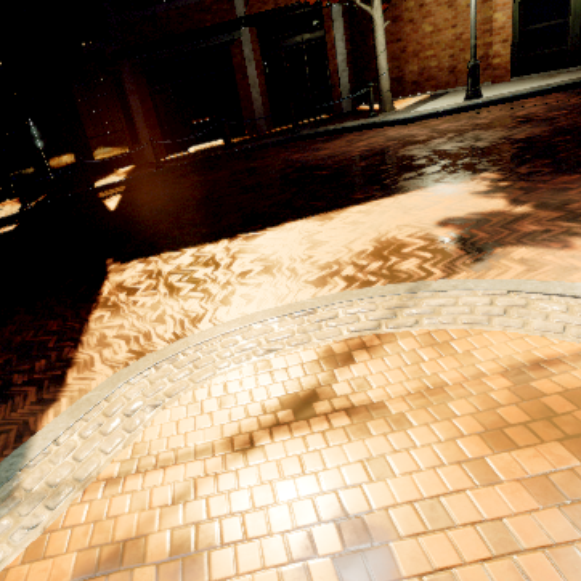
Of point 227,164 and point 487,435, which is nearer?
point 487,435

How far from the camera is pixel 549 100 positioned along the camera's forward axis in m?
13.2

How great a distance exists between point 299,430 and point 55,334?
3723 millimetres

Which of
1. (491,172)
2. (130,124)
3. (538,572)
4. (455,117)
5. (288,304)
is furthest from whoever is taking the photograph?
(130,124)

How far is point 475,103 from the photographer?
46.7 ft

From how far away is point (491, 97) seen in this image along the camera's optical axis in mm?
14610

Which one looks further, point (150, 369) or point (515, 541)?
point (150, 369)

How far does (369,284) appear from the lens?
17.6 ft

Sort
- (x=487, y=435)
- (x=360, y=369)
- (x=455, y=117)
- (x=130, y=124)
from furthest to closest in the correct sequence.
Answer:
(x=130, y=124), (x=455, y=117), (x=360, y=369), (x=487, y=435)

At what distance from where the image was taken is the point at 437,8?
1736cm

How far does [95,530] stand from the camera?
8.33 ft

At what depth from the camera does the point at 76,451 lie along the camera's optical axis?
3.29 metres

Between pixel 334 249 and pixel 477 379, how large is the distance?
3.38 m

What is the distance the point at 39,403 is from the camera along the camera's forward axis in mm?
4206

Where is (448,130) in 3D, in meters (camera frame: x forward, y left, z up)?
(12.42, -3.38, 3.36)

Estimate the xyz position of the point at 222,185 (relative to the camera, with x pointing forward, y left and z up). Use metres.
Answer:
(12.25, 1.63, 2.32)

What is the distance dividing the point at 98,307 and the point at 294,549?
4.77 m

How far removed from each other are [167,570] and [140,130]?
17877mm

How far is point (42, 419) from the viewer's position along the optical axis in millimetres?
3943

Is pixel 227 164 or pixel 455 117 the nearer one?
pixel 455 117

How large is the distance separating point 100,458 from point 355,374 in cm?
189

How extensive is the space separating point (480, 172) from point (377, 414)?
6.29 meters

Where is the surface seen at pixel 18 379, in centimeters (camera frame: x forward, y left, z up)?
(472, 267, -88)
